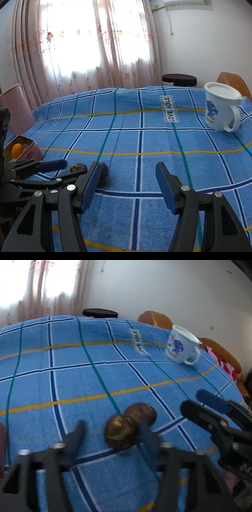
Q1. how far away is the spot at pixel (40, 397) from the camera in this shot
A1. Roughly 13.3 centimeters.

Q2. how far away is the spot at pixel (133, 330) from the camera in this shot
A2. Roughly 31.9 centimeters.

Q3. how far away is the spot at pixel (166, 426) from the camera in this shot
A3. Roughly 15.7 centimeters.

